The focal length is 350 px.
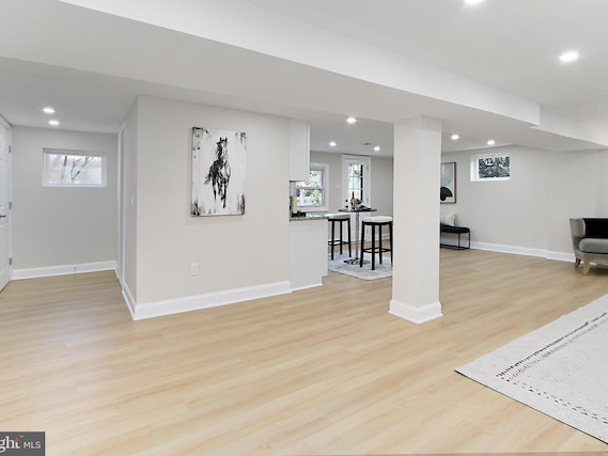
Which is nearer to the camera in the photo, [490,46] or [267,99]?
[490,46]

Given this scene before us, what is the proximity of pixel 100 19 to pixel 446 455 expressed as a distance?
2.52m

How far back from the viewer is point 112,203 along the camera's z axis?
18.1 ft

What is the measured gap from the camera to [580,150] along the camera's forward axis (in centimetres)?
593

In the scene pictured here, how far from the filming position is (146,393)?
2.12 metres

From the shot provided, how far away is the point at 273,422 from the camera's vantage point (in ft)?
6.05

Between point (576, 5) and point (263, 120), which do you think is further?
point (263, 120)

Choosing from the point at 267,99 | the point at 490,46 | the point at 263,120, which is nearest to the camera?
the point at 490,46

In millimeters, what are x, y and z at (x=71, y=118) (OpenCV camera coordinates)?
(-2862, -1356, 4329)

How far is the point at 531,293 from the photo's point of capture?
426cm

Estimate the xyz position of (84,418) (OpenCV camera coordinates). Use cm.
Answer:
(-117, 102, 188)

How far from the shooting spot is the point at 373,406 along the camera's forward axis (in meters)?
1.97

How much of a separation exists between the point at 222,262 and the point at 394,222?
191 centimetres

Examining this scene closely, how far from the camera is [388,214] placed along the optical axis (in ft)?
30.9

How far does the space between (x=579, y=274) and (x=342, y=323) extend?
434cm

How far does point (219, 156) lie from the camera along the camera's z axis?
12.3ft

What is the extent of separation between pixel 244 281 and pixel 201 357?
56.2 inches

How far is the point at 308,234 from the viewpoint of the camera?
15.1ft

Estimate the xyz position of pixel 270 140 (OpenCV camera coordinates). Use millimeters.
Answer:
(-391, -1044, 4121)

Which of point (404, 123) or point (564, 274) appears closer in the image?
point (404, 123)

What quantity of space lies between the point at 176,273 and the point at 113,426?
187 centimetres

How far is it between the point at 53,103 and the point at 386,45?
3.39m

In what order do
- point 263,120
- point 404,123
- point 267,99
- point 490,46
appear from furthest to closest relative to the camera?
1. point 263,120
2. point 404,123
3. point 267,99
4. point 490,46
